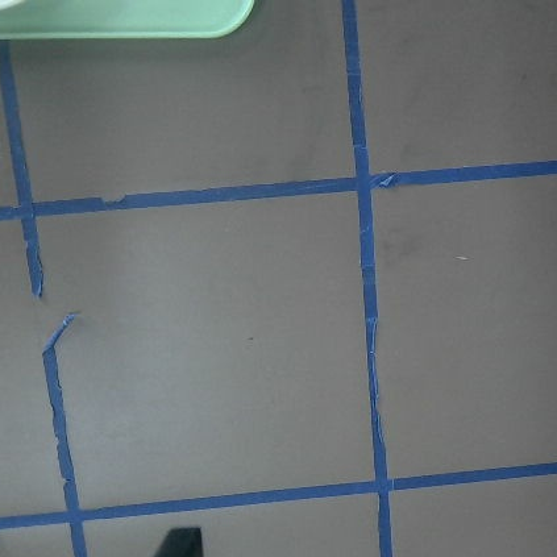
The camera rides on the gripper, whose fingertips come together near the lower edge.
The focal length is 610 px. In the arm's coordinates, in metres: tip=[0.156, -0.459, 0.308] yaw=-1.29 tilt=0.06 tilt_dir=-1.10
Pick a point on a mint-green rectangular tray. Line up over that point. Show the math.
Mint-green rectangular tray: pixel (37, 19)
Spot straight below the gripper: (334, 356)
Offset right in the picture ≈ -0.198 m
Offset up in the picture ≈ 0.241 m
Picture right, in the arm's axes = (cos(yaw), sin(yaw)) = (cos(-1.29), sin(-1.29)) = (0.277, -0.961)
Picture up, in the arm's axes = (-sin(yaw), cos(yaw)) = (0.961, 0.277)
Move = offset right × picture right + offset up × picture up = -0.198 × (0.277, -0.961) + 0.241 × (0.961, 0.277) = (0.177, 0.257) m
New position = tip + move = (0.156, -0.459) + (0.177, 0.257) = (0.333, -0.202) m
Distance to move = √(0.177² + 0.257²) = 0.312 m
Lined up before the move (within 0.02 m)? 0.312 ≥ 0.02, so no
